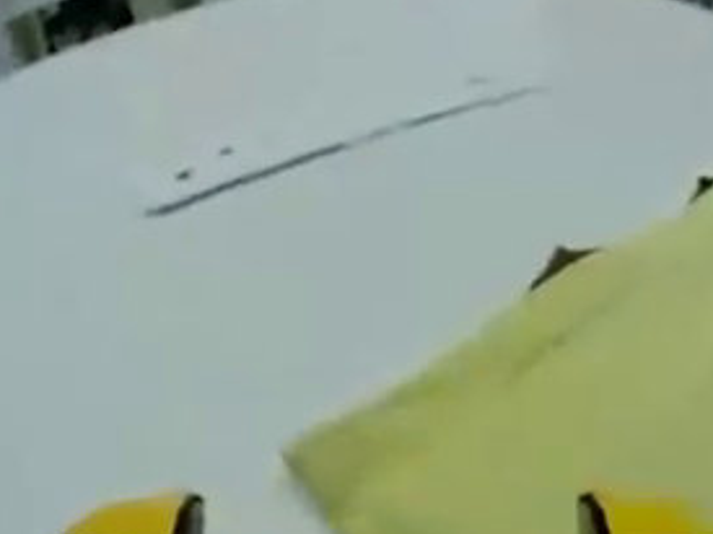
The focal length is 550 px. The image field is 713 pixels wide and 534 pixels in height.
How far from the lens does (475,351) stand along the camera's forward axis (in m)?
0.197

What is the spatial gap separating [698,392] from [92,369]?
241 millimetres

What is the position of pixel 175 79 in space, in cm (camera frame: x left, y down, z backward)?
(17.9, -18.3, -49.6)

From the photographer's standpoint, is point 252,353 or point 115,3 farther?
point 115,3

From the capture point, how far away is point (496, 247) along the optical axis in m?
0.249

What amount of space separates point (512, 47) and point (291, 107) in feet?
0.720

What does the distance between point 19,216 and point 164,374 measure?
0.693 feet

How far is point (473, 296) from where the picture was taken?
225 mm

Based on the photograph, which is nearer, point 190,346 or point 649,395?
point 649,395

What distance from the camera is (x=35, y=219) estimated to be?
32.2cm

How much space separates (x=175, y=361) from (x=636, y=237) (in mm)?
217

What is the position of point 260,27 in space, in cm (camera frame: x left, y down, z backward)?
(11.6, -28.4, -60.4)

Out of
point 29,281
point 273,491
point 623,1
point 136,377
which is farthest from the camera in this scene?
point 623,1

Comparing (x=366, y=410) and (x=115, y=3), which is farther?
(x=115, y=3)

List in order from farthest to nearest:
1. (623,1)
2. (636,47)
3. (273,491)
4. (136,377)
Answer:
(623,1)
(636,47)
(136,377)
(273,491)

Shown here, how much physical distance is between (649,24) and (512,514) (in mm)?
597

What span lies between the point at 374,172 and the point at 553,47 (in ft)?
0.905

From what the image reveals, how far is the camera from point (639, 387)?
173 mm

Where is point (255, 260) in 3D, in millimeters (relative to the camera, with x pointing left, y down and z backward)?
(48, -3, -261)

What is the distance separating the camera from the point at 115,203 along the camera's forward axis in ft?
1.056

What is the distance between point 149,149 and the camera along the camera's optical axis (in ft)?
1.234

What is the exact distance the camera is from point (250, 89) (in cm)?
44.2

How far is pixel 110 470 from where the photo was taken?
176 millimetres
